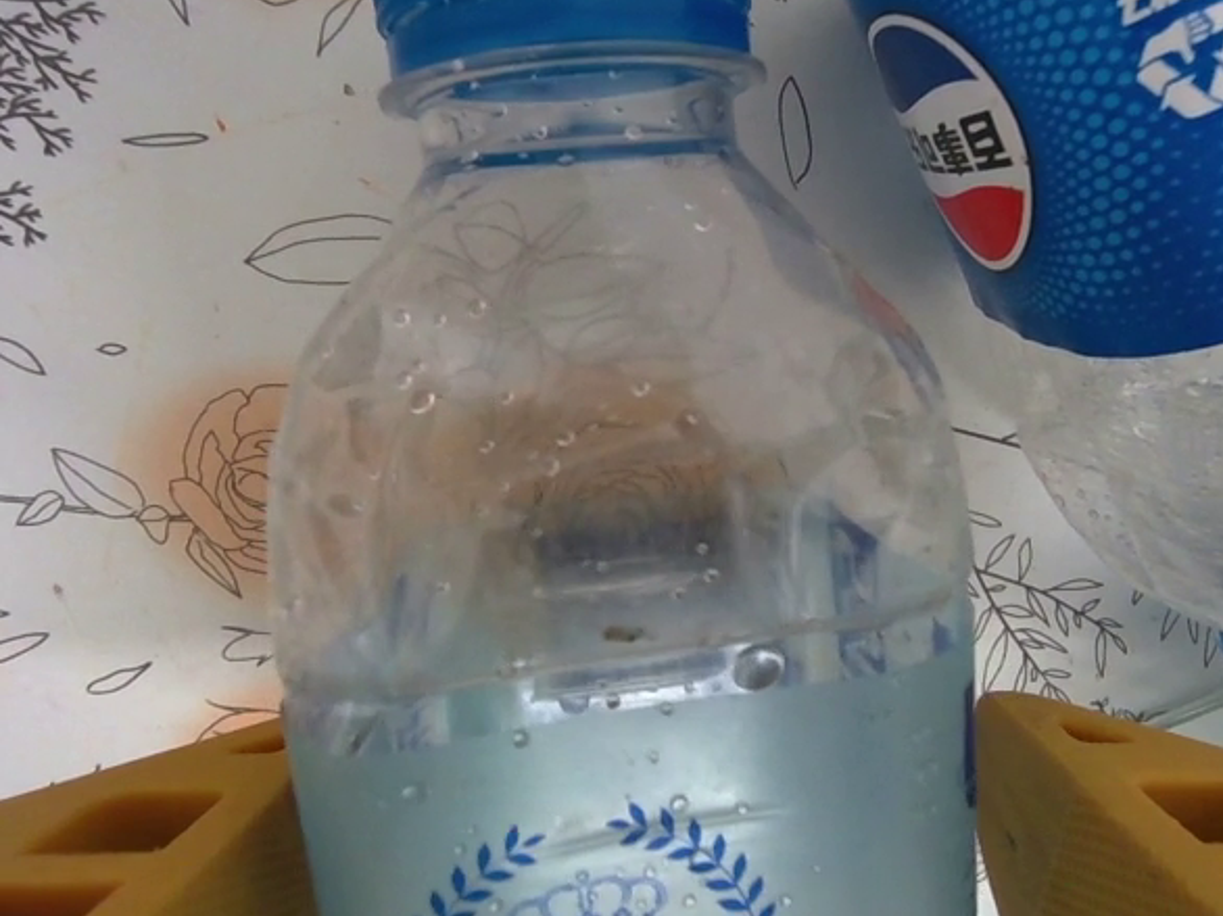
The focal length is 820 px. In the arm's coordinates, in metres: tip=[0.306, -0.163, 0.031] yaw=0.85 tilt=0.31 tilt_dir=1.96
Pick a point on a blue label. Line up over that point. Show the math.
Blue label: pixel (1115, 97)
Where the gripper would land: (652, 656)
Offset right in the picture ~ 0.030 m
Offset up in the picture ~ 0.063 m
Picture right, in the arm's axes = (cos(yaw), sin(yaw)) = (cos(0.85), sin(0.85)) = (0.660, 0.751)
Picture up, in the arm's axes = (-sin(yaw), cos(yaw)) = (-0.751, 0.660)
Move = offset right * picture right + offset up * picture up = 0.030 * (0.660, 0.751) + 0.063 * (-0.751, 0.660) = (-0.028, 0.064) m
Goal = tip + move = (0.306, -0.163) + (-0.028, 0.064) = (0.278, -0.099) m
Distance to move = sqrt((-0.028)**2 + 0.064**2) = 0.070 m
Already lined up (within 0.02 m)? 0.070 >= 0.02, so no
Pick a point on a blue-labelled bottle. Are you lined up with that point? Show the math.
Blue-labelled bottle: pixel (618, 503)
Where the gripper would land: (652, 656)
Offset right in the picture ~ -0.008 m
Offset up in the picture ~ 0.035 m
Picture right, in the arm's axes = (cos(yaw), sin(yaw)) = (cos(0.85), sin(0.85)) = (0.660, 0.751)
Picture up, in the arm's axes = (-sin(yaw), cos(yaw)) = (-0.751, 0.660)
Move = offset right * picture right + offset up * picture up = -0.008 * (0.660, 0.751) + 0.035 * (-0.751, 0.660) = (-0.032, 0.017) m
Goal = tip + move = (0.306, -0.163) + (-0.032, 0.017) = (0.274, -0.146) m
Distance to move = sqrt((-0.032)**2 + 0.017**2) = 0.036 m
Lined up (within 0.02 m)? 0.036 >= 0.02, so no
